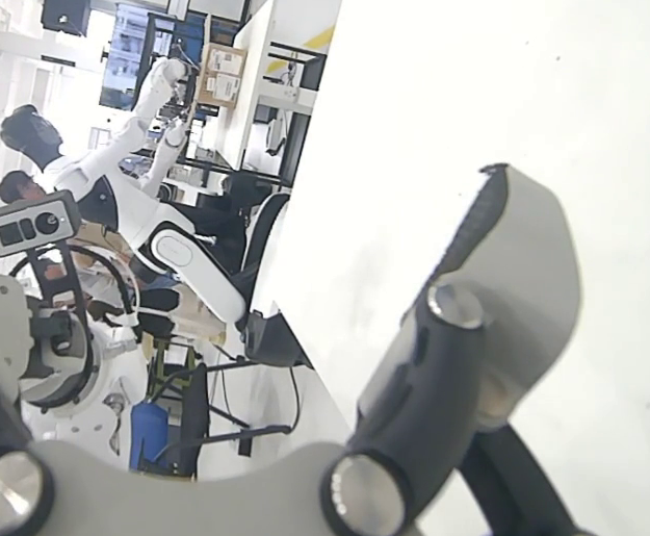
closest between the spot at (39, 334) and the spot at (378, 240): the spot at (39, 334)
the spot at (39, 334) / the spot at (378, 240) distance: 27.1 centimetres
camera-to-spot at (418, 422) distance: 7.5 centimetres
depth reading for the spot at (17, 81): 436.7 centimetres
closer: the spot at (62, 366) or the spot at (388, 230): the spot at (62, 366)
